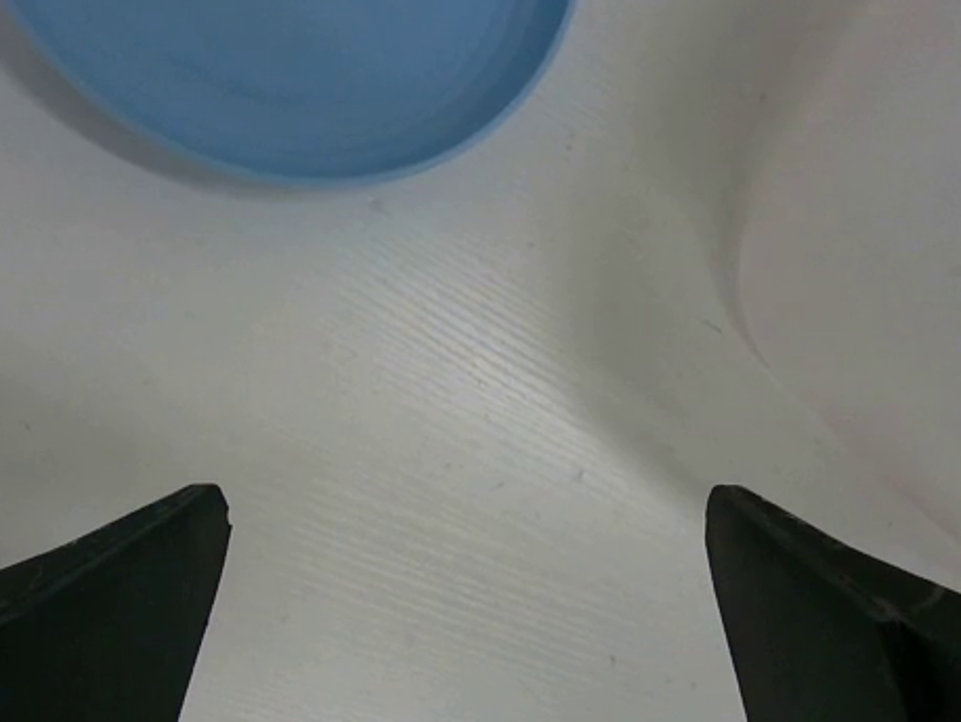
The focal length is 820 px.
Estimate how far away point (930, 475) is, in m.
0.313
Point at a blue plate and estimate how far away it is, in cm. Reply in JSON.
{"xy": [275, 26], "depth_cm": 27.3}
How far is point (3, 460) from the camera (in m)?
0.257
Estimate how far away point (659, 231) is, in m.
0.333
